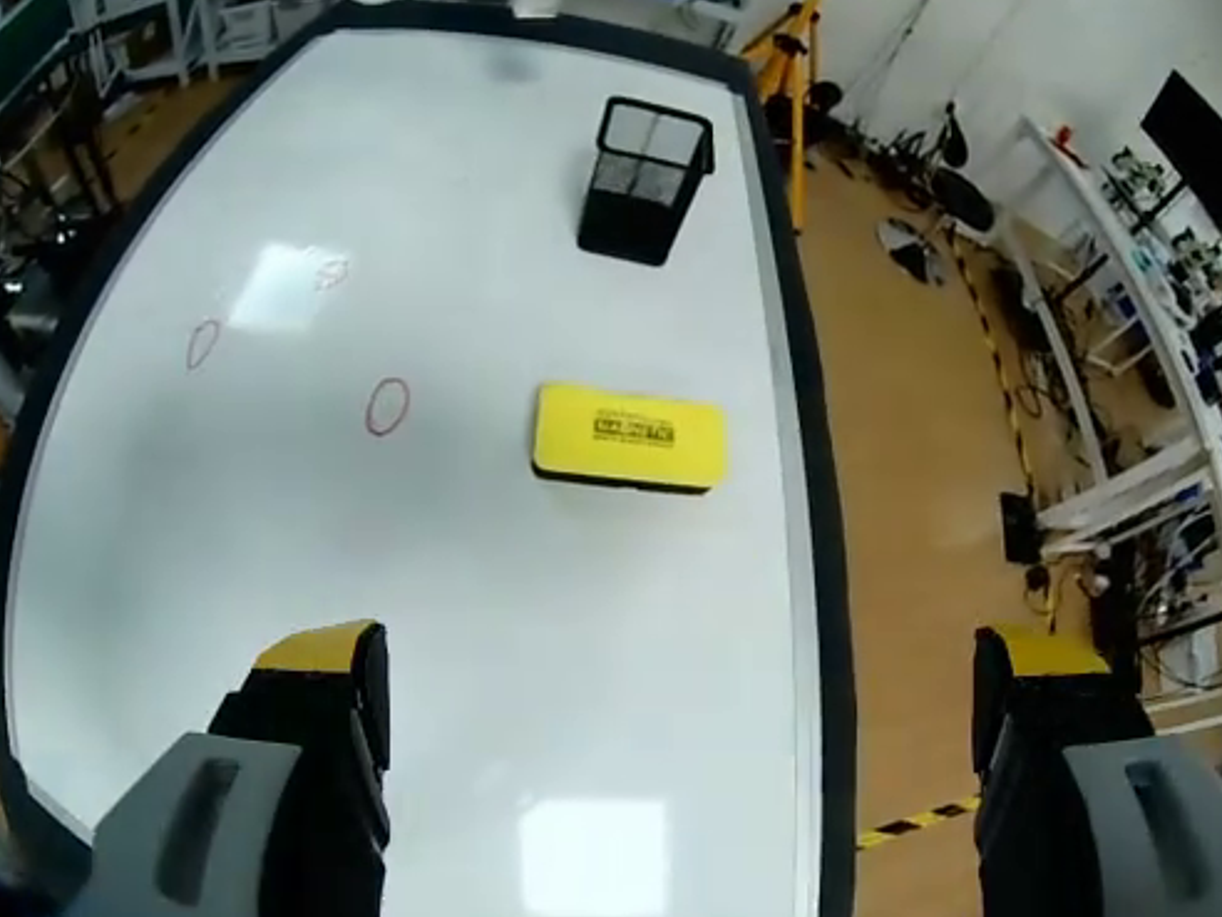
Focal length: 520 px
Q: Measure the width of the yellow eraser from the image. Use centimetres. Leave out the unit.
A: 5
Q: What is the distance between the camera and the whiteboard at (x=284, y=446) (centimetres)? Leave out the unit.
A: 24
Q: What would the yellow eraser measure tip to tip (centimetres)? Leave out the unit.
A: 11
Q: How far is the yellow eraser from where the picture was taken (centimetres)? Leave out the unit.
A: 29
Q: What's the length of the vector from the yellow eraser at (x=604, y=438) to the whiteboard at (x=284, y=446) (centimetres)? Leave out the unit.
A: 20
